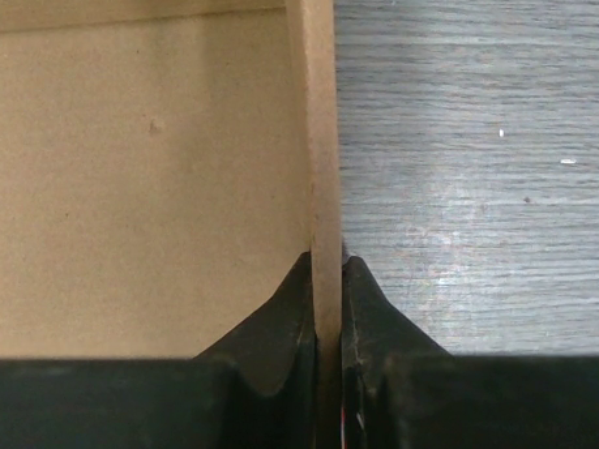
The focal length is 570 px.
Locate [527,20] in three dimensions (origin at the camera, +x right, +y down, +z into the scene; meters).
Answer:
(0.062, -0.056, 0.147)

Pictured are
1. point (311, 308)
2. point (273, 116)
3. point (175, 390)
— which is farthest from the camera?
point (273, 116)

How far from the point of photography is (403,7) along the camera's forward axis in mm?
145

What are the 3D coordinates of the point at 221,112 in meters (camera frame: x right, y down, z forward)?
(-0.019, -0.028, 0.143)

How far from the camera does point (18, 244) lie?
147 millimetres

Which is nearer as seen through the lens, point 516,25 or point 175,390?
point 175,390

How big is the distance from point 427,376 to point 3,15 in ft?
0.440

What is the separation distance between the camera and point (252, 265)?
15.1 cm

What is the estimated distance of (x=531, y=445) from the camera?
30 mm

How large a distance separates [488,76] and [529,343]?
0.259 ft

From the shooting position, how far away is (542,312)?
16.2 cm

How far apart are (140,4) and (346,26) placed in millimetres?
51

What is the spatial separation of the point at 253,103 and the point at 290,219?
31 millimetres

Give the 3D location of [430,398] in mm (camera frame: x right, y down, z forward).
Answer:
(8, 10, 32)

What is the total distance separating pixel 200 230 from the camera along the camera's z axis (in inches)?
5.86

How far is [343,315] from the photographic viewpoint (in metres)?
0.099

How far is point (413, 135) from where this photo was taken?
15.1 cm

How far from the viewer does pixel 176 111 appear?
143 millimetres

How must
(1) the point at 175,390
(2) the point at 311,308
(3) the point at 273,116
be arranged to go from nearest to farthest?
(1) the point at 175,390 → (2) the point at 311,308 → (3) the point at 273,116

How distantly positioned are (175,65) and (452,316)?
0.102 metres

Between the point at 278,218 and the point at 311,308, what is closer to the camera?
the point at 311,308
